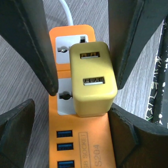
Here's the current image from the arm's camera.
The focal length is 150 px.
Before I go further, how long is the yellow two-port USB plug at (92, 79)?
Answer: 5.2 cm
Before the grasp: does the yellow two-port USB plug at (92, 79) fit within a 4.5 cm grip aperture? True or false?
Answer: true
Give an estimate of the distance between the small orange power strip at (79, 140) and the yellow two-port USB plug at (92, 79).
Answer: 5.1 cm
